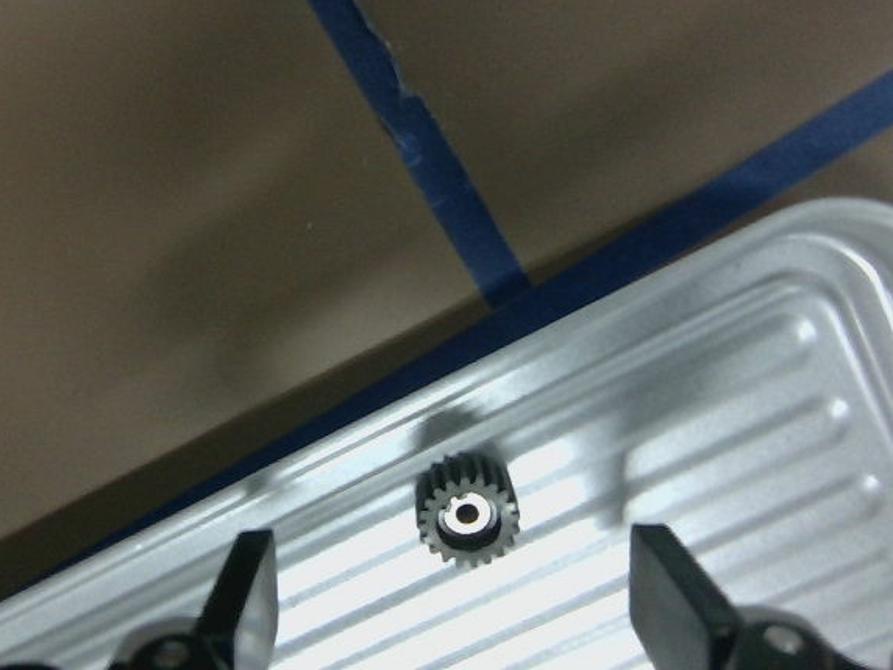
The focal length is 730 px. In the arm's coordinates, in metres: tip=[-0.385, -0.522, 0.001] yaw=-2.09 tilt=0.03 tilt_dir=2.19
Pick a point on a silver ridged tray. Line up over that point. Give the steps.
Silver ridged tray: at (707, 372)
Going straight down, the gripper lands at: (449, 549)
Gap right in the image ≈ 0.055 m
Gap up in the image ≈ 0.041 m
Image right, in the arm's axes = (cos(yaw), sin(yaw)) = (cos(-2.09), sin(-2.09)) = (-0.496, -0.868)
Image up, in the arm's axes = (-sin(yaw), cos(yaw)) = (0.868, -0.496)
Move = gap right · image right + gap up · image up = 0.055 · (-0.496, -0.868) + 0.041 · (0.868, -0.496) = (0.008, -0.068) m
New position = tip + move = (-0.385, -0.522) + (0.008, -0.068) = (-0.377, -0.590) m
Length of the move = √(0.008² + (-0.068)²) = 0.068 m
Lined up to begin with (within 0.02 m)? 0.068 ≥ 0.02, so no
